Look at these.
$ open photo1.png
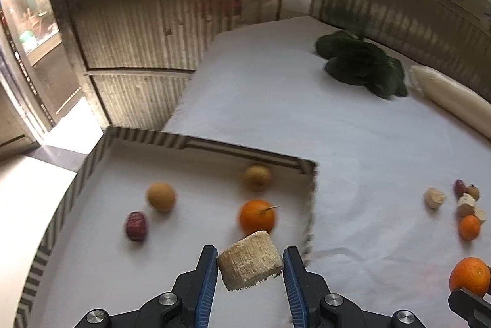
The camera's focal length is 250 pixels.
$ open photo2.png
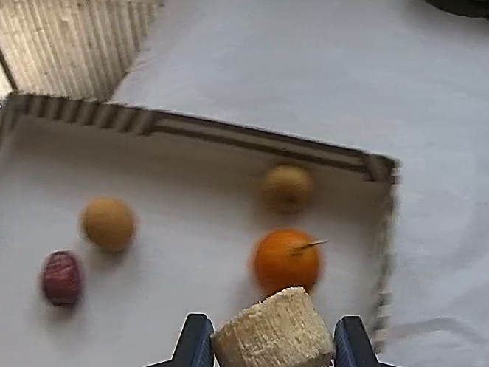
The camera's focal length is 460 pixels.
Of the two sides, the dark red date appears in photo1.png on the left.
